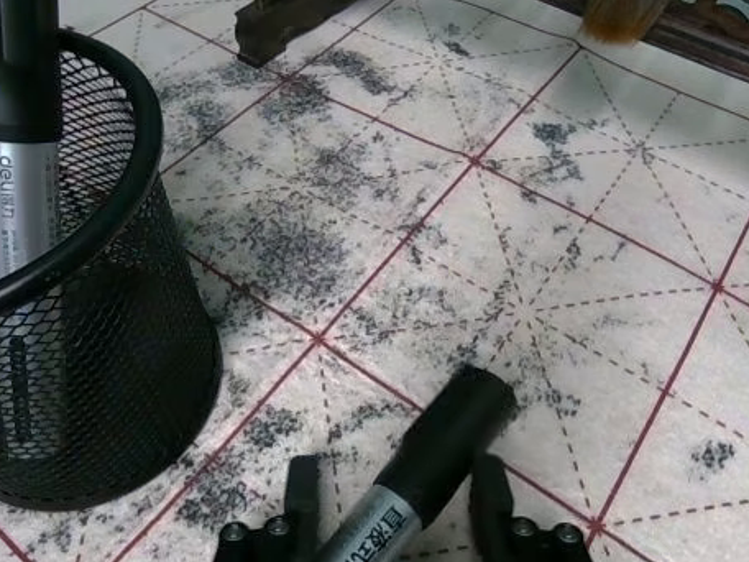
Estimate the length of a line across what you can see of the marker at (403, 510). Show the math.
Real size ~ 1.8 cm
Endpoints: (371, 486), (426, 527)
Size in the image = sqrt((426 - 371)**2 + (527 - 486)**2) = 69 px
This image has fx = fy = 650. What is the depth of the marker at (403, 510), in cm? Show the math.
Depth = focal length * real size / size in the image = 650 * 1.8 / 69 = 17.0 cm
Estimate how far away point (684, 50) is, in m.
0.220
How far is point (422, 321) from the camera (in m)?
0.217
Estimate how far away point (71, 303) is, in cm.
12.3
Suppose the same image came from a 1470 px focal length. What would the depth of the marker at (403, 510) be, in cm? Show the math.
Depth = focal length * real size / size in the image = 1470 * 1.8 / 69 = 38.3 cm
